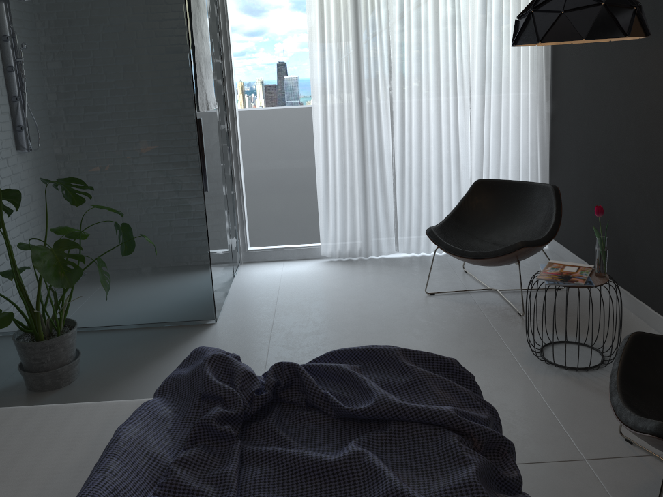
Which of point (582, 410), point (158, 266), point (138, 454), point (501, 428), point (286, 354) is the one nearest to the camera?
point (138, 454)

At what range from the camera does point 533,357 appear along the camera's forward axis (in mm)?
3164

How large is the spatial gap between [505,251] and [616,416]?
164 centimetres

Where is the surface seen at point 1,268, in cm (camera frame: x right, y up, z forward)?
(-201, -12, 369)

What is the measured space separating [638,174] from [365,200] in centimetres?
199

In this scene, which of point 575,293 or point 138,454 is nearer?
point 138,454

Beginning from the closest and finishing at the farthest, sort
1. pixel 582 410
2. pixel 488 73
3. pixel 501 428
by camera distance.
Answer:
pixel 501 428 < pixel 582 410 < pixel 488 73

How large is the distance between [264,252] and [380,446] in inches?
137

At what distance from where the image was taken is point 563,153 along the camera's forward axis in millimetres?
4445

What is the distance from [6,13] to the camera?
10.7 ft

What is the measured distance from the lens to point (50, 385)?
10.2 feet

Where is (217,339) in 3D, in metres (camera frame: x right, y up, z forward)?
(-0.67, -0.53, 3.59)

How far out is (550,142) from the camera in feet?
15.3

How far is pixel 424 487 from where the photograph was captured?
1.45m

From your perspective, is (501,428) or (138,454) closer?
(138,454)

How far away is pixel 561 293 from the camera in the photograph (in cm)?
397

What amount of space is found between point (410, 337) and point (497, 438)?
186 centimetres

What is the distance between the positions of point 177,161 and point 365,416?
2.34 m

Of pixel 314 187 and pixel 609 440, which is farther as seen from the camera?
pixel 314 187

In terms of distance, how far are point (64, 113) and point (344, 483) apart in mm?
2844

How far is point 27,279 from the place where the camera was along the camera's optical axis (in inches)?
146

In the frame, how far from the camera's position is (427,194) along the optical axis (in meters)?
4.77

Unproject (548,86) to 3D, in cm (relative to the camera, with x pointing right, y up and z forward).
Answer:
(167, 125, 454)
